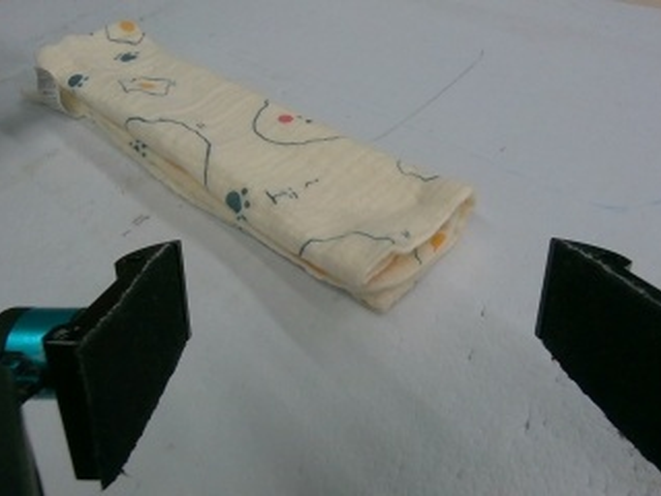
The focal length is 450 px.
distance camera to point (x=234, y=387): 15.8 cm.
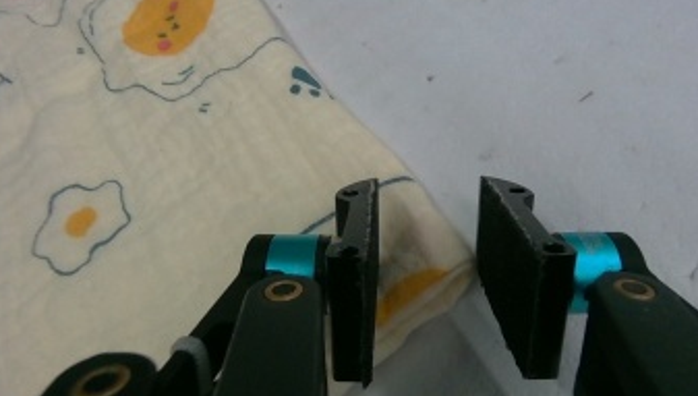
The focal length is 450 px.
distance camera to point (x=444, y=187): 11.7 cm.
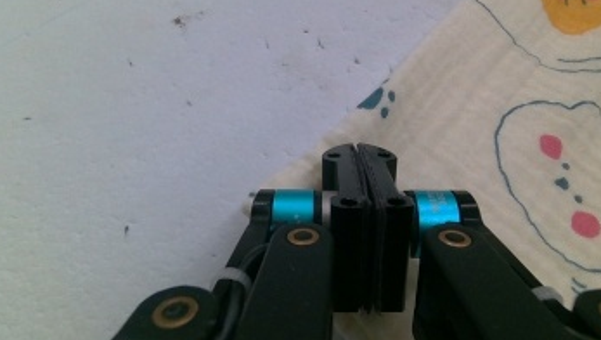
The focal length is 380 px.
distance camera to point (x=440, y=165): 10.4 cm.
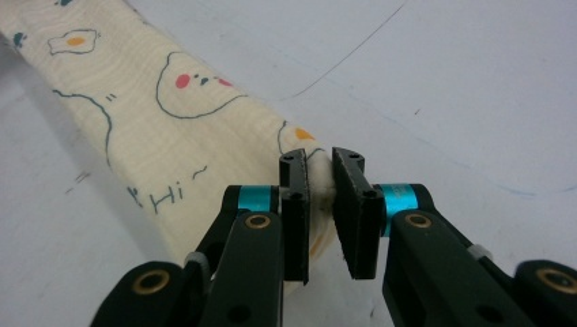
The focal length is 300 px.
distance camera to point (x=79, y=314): 12.7 cm.
